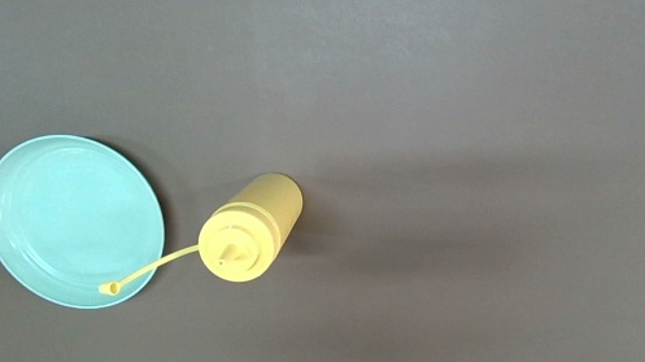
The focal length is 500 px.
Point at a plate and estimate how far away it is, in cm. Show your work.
Location: (73, 217)
Edge pixels: (6, 154), (140, 288)
Size in the image = √((140 − 6)² + (288 − 154)²) = 190 px
Actual size ≈ 19.9 cm
Distance = focal length × actual size / size in the image = 500 × 19.9 / 190 = 52.4 cm
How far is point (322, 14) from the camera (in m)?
0.51
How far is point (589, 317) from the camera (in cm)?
59.3
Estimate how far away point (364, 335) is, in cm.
60.4
